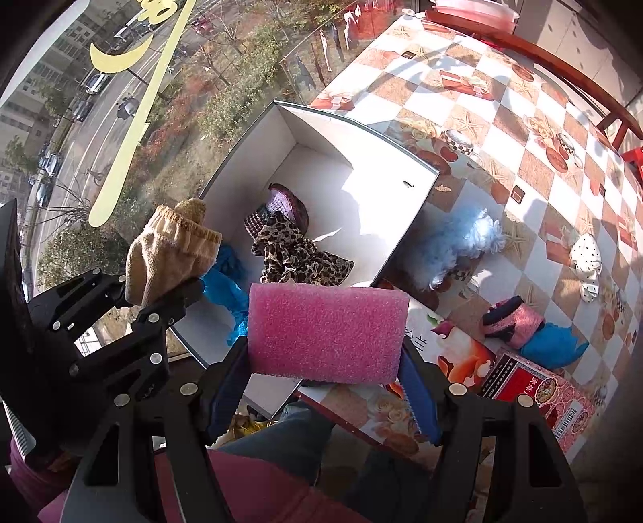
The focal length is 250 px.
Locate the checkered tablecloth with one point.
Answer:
[522,100]

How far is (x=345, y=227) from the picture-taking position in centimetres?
30.4

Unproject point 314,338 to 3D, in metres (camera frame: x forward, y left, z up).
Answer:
(0.102, 0.004, -0.026)

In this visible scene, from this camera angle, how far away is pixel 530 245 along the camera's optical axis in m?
0.249

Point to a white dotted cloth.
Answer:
[586, 262]

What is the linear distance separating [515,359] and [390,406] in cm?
16.4

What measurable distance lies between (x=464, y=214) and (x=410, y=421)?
0.866 ft

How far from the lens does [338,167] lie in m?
0.310

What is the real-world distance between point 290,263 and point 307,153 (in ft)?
0.578

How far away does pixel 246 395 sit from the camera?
22.0cm

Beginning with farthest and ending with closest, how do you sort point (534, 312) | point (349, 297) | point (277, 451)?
point (277, 451)
point (534, 312)
point (349, 297)

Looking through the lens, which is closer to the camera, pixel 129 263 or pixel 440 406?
pixel 440 406

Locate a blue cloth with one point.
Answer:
[554, 345]

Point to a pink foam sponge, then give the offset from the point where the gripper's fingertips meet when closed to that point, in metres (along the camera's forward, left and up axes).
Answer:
[325,334], offset (-0.028, 0.000, 0.012)

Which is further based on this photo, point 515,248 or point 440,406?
point 515,248

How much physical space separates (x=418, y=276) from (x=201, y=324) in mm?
267

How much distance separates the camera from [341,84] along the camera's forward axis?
31.9 cm

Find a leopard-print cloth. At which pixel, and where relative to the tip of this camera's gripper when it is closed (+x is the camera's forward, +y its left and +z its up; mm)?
[297,253], offset (129, 29, 59)

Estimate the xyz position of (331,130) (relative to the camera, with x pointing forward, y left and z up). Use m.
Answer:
(0.250, -0.009, 0.165)

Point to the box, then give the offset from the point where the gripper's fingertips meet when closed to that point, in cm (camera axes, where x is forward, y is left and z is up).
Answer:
(361, 133), offset (9.1, -3.7, 18.0)

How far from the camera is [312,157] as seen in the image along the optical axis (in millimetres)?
319

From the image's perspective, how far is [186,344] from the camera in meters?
0.231

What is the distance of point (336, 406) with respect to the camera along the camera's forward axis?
29.3 centimetres
